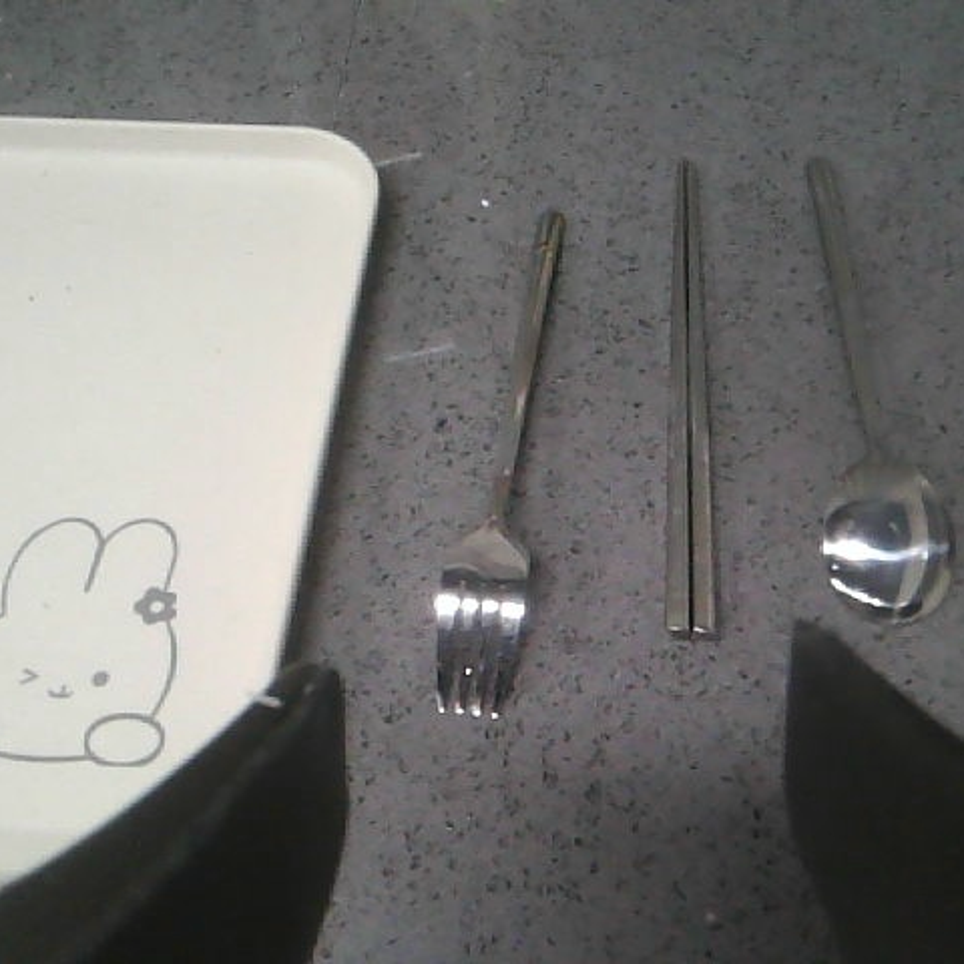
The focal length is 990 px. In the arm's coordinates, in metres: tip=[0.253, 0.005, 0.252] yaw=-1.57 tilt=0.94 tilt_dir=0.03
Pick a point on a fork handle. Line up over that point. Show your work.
Fork handle: at (551, 225)
Where the gripper would land: (603, 927)
Error right in the image ~ -0.011 m
Error up in the image ~ 0.229 m
Image right, in the arm's axes = (cos(yaw), sin(yaw)) = (cos(-1.57), sin(-1.57)) = (0.001, -1.000)
Image up, in the arm's axes = (-sin(yaw), cos(yaw)) = (1.000, 0.001)
Move = error right * image right + error up * image up = -0.011 * (0.001, -1.000) + 0.229 * (1.000, 0.001) = (0.229, 0.011) m
Goal = tip + move = (0.253, 0.005) + (0.229, 0.011) = (0.482, 0.016) m
Distance to move = sqrt(0.229**2 + 0.011**2) = 0.229 m
Lined up before the move (within 0.02 m)? 0.229 >= 0.02, so no
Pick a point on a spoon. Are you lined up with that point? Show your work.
Spoon: at (886, 531)
Where the gripper would land: (603, 927)
Error right in the image ~ 0.086 m
Error up in the image ~ 0.103 m
Image right, in the arm's axes = (cos(yaw), sin(yaw)) = (cos(-1.57), sin(-1.57)) = (0.001, -1.000)
Image up, in the arm's axes = (-sin(yaw), cos(yaw)) = (1.000, 0.001)
Move = error right * image right + error up * image up = 0.086 * (0.001, -1.000) + 0.103 * (1.000, 0.001) = (0.103, -0.086) m
Goal = tip + move = (0.253, 0.005) + (0.103, -0.086) = (0.356, -0.081) m
Distance to move = sqrt(0.103**2 + (-0.086)**2) = 0.134 m
Lined up (within 0.02 m)? 0.134 >= 0.02, so no
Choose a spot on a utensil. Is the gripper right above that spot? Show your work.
Utensil: at (689, 517)
Where the gripper would land: (603, 927)
Error right in the image ~ 0.029 m
Error up in the image ~ 0.108 m
Image right, in the arm's axes = (cos(yaw), sin(yaw)) = (cos(-1.57), sin(-1.57)) = (0.001, -1.000)
Image up, in the arm's axes = (-sin(yaw), cos(yaw)) = (1.000, 0.001)
Move = error right * image right + error up * image up = 0.029 * (0.001, -1.000) + 0.108 * (1.000, 0.001) = (0.108, -0.029) m
Goal = tip + move = (0.253, 0.005) + (0.108, -0.029) = (0.361, -0.024) m
Distance to move = sqrt(0.108**2 + (-0.029)**2) = 0.112 m
Lined up (within 0.02 m)? 0.112 >= 0.02, so no
